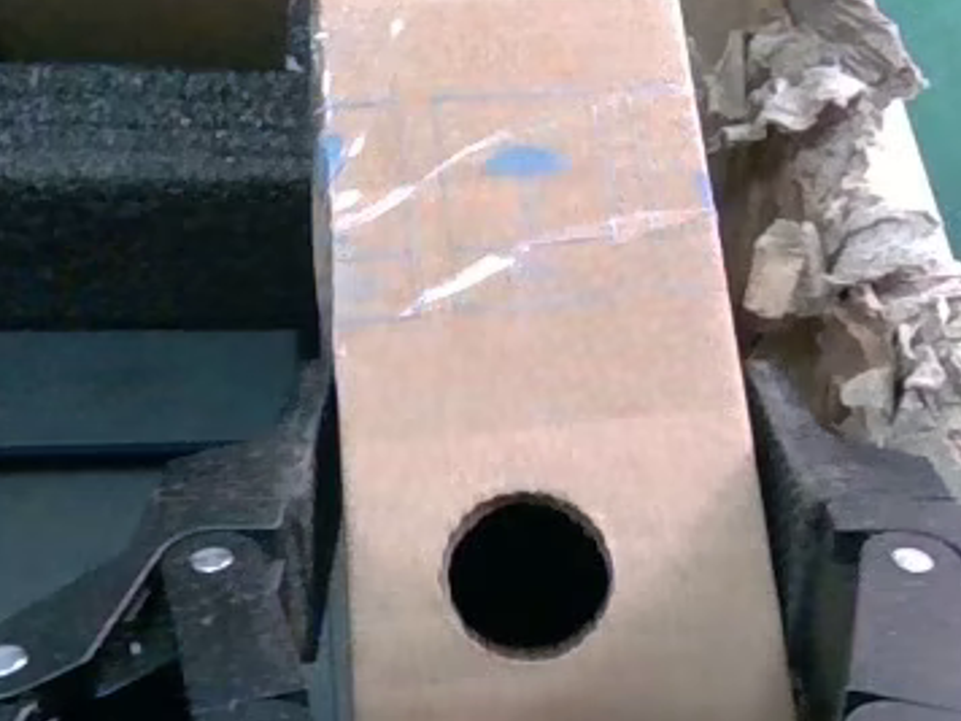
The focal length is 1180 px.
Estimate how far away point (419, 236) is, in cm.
14.5
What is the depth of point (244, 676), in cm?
9.7
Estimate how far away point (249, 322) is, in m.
0.383
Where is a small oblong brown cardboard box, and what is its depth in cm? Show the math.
Position in the image: (525, 403)
Endpoints: (336, 438), (752, 435)
Apparent size = √((752 − 336)² + (438 − 435)²) = 416 px
True size ≈ 4.9 cm
Distance from the camera = focal length × true size / apparent size = 1180 × 4.9 / 416 = 13.9 cm
